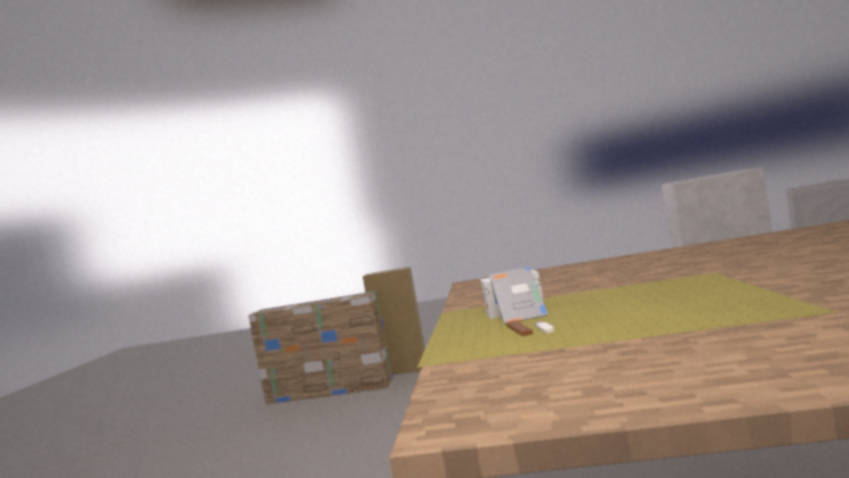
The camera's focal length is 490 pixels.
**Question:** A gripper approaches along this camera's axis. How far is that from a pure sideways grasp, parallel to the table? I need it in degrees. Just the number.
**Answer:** 3

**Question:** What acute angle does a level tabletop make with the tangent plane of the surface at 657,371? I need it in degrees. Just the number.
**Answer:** 0

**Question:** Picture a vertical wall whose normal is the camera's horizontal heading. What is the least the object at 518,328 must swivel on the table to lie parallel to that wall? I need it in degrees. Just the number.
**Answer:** 80

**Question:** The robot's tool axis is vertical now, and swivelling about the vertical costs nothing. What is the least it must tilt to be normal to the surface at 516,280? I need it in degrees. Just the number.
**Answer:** 50

